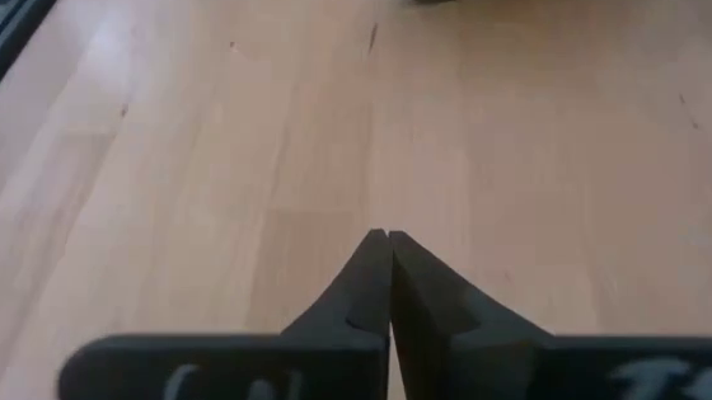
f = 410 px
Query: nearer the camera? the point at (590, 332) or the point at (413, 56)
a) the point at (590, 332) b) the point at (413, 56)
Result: a) the point at (590, 332)
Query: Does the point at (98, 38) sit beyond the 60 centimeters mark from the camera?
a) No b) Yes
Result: a) No
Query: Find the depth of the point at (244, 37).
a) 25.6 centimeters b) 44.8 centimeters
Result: a) 25.6 centimeters
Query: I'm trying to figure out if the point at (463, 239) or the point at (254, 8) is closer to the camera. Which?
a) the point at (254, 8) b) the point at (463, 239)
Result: b) the point at (463, 239)
